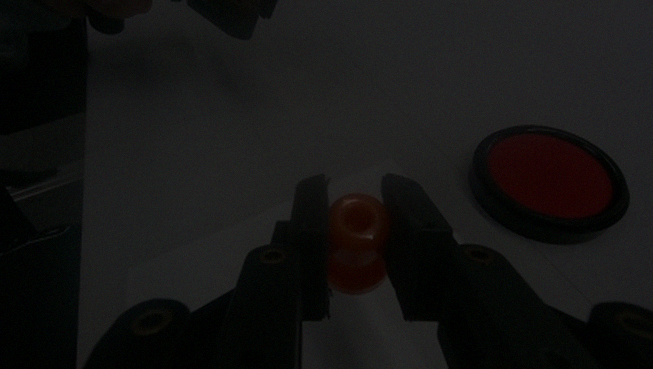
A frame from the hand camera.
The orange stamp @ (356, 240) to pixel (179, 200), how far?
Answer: 134 mm
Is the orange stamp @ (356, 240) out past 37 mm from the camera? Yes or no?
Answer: yes
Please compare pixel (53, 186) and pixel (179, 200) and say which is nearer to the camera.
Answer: pixel (179, 200)
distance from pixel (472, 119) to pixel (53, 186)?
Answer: 1414 mm
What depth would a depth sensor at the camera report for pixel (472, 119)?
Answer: 212 mm
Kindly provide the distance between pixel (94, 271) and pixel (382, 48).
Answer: 247 mm
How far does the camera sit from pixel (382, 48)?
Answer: 272 mm
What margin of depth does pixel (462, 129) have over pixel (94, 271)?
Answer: 45 mm
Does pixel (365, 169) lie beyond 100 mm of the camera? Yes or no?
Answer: yes
